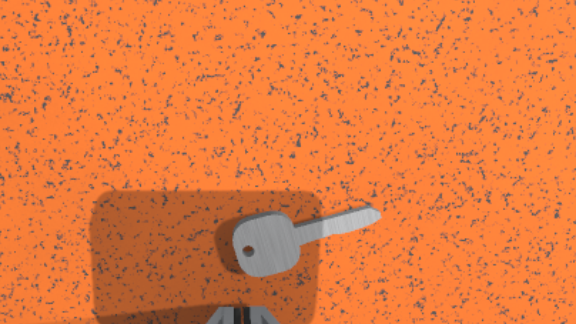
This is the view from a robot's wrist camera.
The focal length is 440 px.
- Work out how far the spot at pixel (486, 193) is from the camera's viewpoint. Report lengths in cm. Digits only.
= 15.3
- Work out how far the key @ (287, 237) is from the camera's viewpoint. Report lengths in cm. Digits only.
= 14.4
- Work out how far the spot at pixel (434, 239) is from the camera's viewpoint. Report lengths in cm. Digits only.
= 15.5
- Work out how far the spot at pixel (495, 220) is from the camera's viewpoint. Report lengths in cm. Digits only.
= 15.6
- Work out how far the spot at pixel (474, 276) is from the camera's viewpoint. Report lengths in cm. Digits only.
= 16.1
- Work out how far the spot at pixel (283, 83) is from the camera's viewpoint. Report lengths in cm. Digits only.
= 13.3
